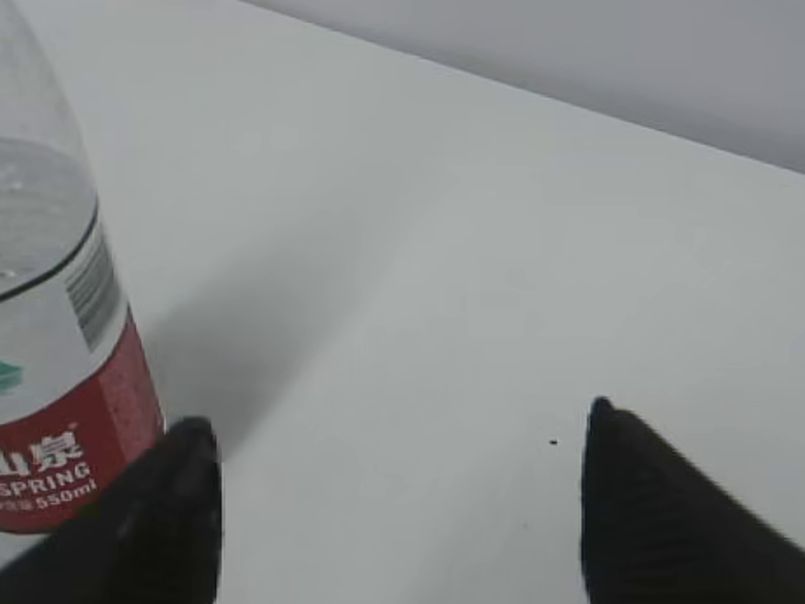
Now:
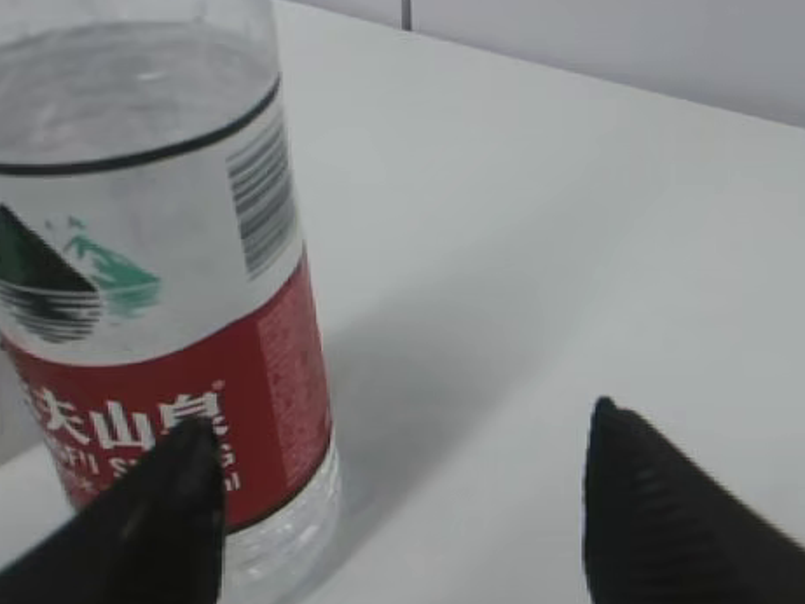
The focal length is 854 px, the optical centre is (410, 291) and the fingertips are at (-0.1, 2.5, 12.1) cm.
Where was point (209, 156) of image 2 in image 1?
[51, 284]
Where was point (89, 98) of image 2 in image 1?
out of view
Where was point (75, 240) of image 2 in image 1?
out of view
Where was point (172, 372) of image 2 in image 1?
[37, 424]
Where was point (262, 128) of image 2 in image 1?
[89, 249]
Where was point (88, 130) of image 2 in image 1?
out of view
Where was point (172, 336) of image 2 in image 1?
[35, 401]
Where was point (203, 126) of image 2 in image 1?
[44, 265]
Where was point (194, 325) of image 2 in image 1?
[51, 392]
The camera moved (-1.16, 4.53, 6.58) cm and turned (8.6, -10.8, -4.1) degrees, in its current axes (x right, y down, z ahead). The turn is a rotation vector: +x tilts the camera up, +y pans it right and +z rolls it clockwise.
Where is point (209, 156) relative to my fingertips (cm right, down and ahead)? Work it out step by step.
In image 1: (51, 284)
Lens distortion: small
Corrected for the turn = (51, 284) rotated by (-8.6, 10.8, 4.1) degrees = (223, 391)
Parallax in y = 391 - 156 = 235 px
Pixels from centre = 391 - 291 = 100 px
Depth = (focal length * move down - pixels from centre * move ahead) / parallax = (854 * 4.53 - 100 * 6.58) / 235 = (3868.62 - 658) / 235 = 3210.62 / 235 = 13.7 cm
Right of the camera = (x - centre x) * depth / focal length = (209 - 410) * 13.7 / 854 = -3.2 cm
Down from the camera = (y - centre y) * depth / focal length = (156 - 291) * 13.7 / 854 = -2.2 cm
From the fingertips = (right, down, depth) - fingertips = (-3.2, -2.2, 13.7) - (-0.1, 2.5, 12.1) = (-3.1, -4.7, 1.6) cm
Would the fingertips close on that exact spot? no
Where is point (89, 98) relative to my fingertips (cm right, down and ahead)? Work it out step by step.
In image 1: out of view, so can't triangulate
Depth ~ 12.6 cm
Right of the camera = (x - centre x) * depth / focal length = (89 - 410) * 12.6 / 854 = -4.7 cm
Down from the camera = (y - centre y) * depth / focal length = (98 - 291) * 12.6 / 854 = -2.8 cm
From the fingertips = (right, down, depth) - fingertips = (-4.7, -2.8, 12.6) - (-0.1, 2.5, 12.1) = (-4.6, -5.3, 0.5) cm
Would the fingertips close on that exact spot? no
